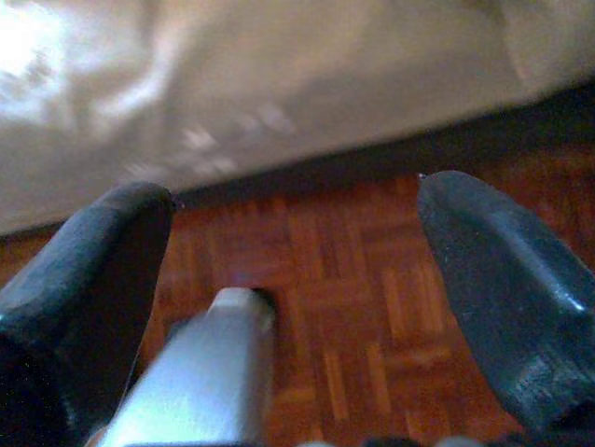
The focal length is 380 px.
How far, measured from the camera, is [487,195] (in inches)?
3.00

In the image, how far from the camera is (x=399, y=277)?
0.687 meters

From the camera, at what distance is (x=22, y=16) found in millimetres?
246

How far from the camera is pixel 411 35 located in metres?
0.264

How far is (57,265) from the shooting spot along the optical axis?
5.9cm

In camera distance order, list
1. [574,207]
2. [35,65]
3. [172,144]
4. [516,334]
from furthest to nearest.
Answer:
1. [574,207]
2. [172,144]
3. [35,65]
4. [516,334]

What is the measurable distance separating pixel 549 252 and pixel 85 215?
0.082 meters

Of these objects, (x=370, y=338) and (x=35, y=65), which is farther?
(x=370, y=338)

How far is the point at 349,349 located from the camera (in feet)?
2.223

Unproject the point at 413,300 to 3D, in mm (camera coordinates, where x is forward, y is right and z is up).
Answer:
(687, 212, -140)

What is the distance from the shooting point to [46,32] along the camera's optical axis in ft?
0.815

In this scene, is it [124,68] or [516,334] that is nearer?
[516,334]

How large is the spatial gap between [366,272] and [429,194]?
23.69 inches

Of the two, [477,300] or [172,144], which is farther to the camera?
[172,144]

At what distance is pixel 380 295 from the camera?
0.684 meters

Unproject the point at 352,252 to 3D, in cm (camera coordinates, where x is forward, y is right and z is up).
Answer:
(68.5, 10.0, -5.2)

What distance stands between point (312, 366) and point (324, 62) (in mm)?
550

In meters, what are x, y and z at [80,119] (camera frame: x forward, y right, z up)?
(0.285, -0.168, 0.080)

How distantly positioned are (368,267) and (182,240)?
34.2 centimetres

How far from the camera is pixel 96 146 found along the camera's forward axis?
0.315 meters

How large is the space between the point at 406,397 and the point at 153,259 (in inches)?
27.80

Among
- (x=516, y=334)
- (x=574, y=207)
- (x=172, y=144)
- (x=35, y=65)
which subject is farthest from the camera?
(x=574, y=207)

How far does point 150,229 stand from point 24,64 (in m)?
0.254
